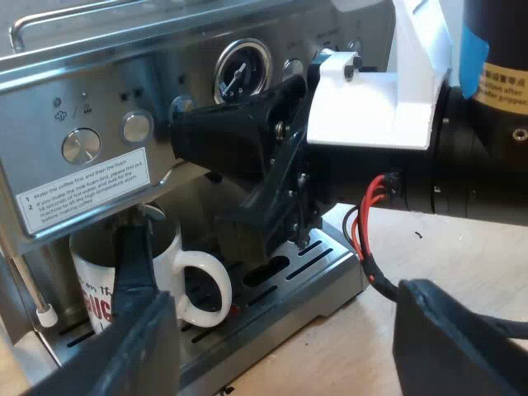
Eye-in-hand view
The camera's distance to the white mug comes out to 0.364 metres.
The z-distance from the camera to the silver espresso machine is 0.235 metres.
